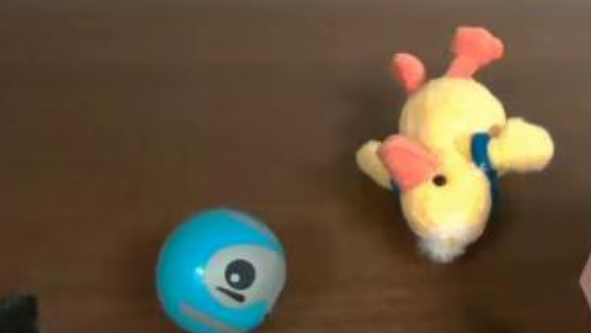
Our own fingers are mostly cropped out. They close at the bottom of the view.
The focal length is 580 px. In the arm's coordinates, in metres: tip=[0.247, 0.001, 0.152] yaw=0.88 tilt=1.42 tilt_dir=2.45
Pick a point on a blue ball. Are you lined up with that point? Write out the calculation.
Blue ball: at (221, 273)
Spot straight below the gripper: below the image
Gap right in the image: about -0.041 m
Gap up in the image: about 0.103 m
Image right, in the arm's axes = (cos(yaw), sin(yaw)) = (cos(0.88), sin(0.88)) = (0.637, 0.771)
Image up, in the arm's axes = (-sin(yaw), cos(yaw)) = (-0.771, 0.637)
Move = gap right * image right + gap up * image up = -0.041 * (0.637, 0.771) + 0.103 * (-0.771, 0.637) = (-0.106, 0.034) m
Goal = tip + move = (0.247, 0.001) + (-0.106, 0.034) = (0.141, 0.035) m
Length of the move = sqrt((-0.106)^2 + 0.034^2) = 0.111 m
Lined up (within 0.02 m)? 0.111 >= 0.02, so no
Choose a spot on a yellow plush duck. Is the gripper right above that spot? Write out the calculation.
Yellow plush duck: at (447, 162)
Spot straight below the gripper: below the image
Gap right in the image: about 0.068 m
Gap up in the image: about 0.185 m
Image right, in the arm's axes = (cos(yaw), sin(yaw)) = (cos(0.88), sin(0.88)) = (0.637, 0.771)
Image up, in the arm's axes = (-sin(yaw), cos(yaw)) = (-0.771, 0.637)
Move = gap right * image right + gap up * image up = 0.068 * (0.637, 0.771) + 0.185 * (-0.771, 0.637) = (-0.099, 0.170) m
Goal = tip + move = (0.247, 0.001) + (-0.099, 0.170) = (0.148, 0.171) m
Length of the move = sqrt((-0.099)^2 + 0.170^2) = 0.197 m
Lined up (within 0.02 m)? 0.197 >= 0.02, so no
